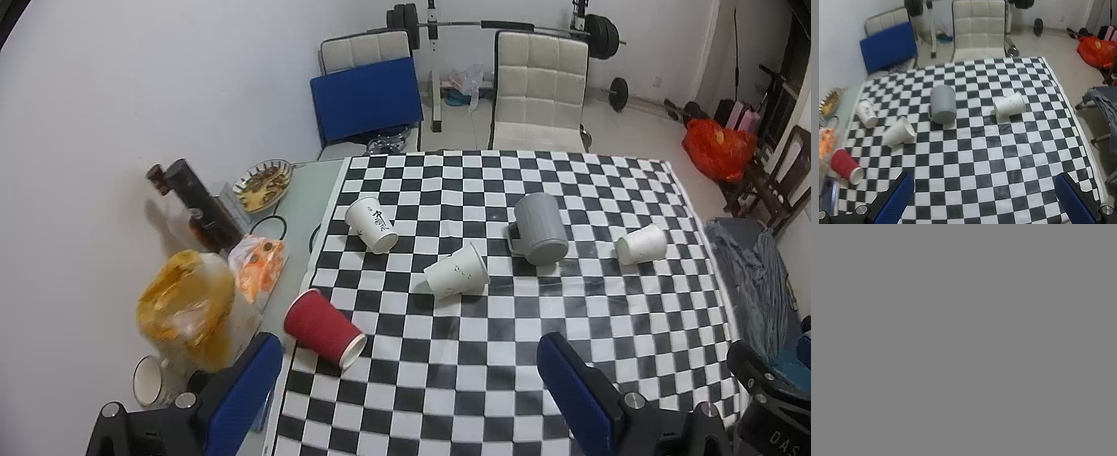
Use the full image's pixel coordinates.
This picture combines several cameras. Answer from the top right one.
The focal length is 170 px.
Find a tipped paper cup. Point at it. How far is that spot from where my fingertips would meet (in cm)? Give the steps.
Where the fingertips would meet: at (985, 171), depth ~ 12.9 cm
Tipped paper cup: at (1009, 105), depth ~ 53.0 cm
Forward = object depth - fingertip depth = 53.0 - 12.9 = 40.1 cm
Right of the fingertips ~ 7.9 cm
Down from the fingertips ~ -9.8 cm
Distance = sqrt(forward**2 + right**2 + down**2) = sqrt(40.1**2 + 7.9**2 + (-9.8)**2) = 42.0 cm
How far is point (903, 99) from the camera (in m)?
0.611
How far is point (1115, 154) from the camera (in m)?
1.027
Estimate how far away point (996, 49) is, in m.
1.304
